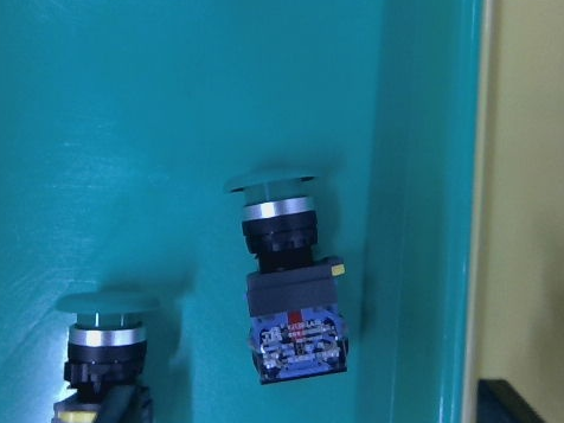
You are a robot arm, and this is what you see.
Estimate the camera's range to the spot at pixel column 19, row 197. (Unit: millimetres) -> 235
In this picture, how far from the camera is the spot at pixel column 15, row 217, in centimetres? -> 23.4
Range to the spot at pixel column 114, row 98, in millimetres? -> 238
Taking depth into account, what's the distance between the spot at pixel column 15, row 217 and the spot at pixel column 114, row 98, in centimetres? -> 6.6
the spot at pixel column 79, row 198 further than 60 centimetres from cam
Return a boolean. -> false
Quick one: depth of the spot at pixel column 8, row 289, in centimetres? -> 23.2
